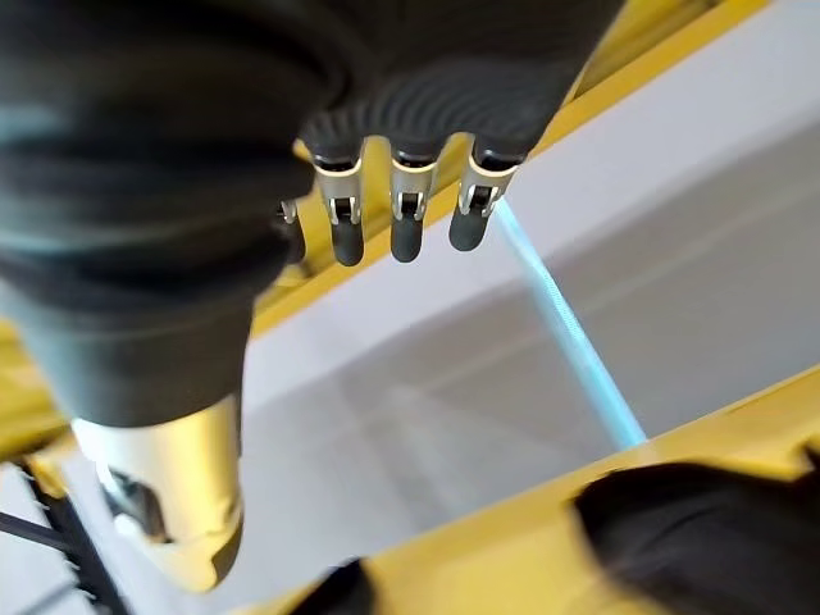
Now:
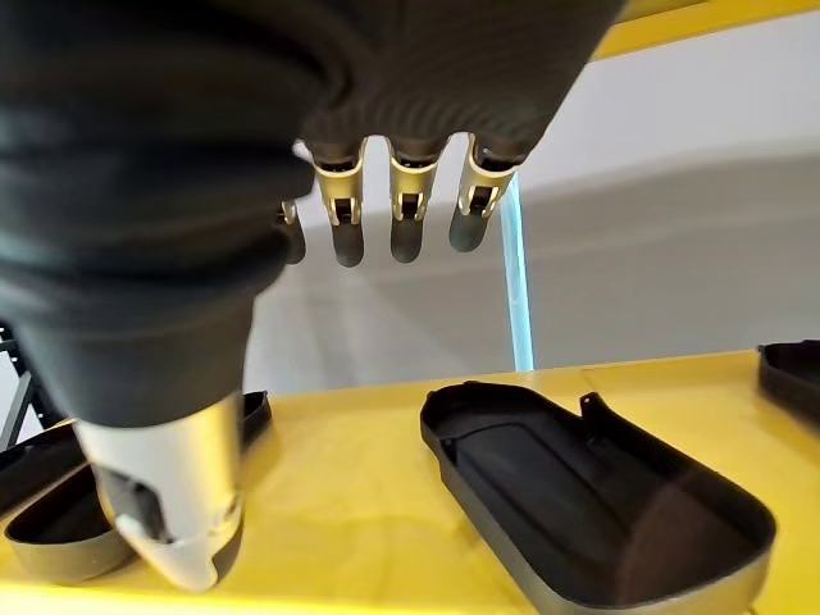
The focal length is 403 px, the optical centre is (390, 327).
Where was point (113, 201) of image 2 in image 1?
on the gripper
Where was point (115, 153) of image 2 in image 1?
on the gripper
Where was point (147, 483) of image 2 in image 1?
on the gripper
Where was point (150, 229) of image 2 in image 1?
on the gripper
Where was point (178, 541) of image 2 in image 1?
on the gripper
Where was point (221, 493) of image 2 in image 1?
on the gripper
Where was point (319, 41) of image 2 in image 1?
on the gripper
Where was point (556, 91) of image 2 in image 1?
on the gripper
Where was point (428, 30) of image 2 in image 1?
on the gripper
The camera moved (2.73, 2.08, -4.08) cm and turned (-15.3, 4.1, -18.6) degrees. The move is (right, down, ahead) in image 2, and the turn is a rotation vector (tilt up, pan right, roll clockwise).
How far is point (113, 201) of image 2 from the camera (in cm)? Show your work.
Same point in image 1: it moves with the camera, so can't triangulate
Estimated depth ~ 4.6 cm
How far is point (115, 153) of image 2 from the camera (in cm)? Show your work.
Same point in image 1: it moves with the camera, so can't triangulate
Estimated depth ~ 4.4 cm
